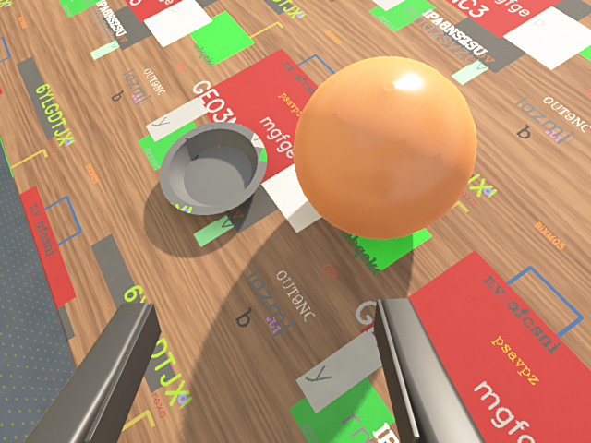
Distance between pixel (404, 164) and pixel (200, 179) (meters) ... 0.12 m
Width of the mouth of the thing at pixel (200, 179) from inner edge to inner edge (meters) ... 0.05 m
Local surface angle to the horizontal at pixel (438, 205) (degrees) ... 77 deg
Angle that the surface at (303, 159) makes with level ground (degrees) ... 66 deg
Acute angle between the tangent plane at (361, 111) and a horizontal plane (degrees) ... 23 deg
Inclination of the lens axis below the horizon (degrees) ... 64 deg
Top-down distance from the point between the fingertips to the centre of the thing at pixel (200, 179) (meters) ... 0.10 m
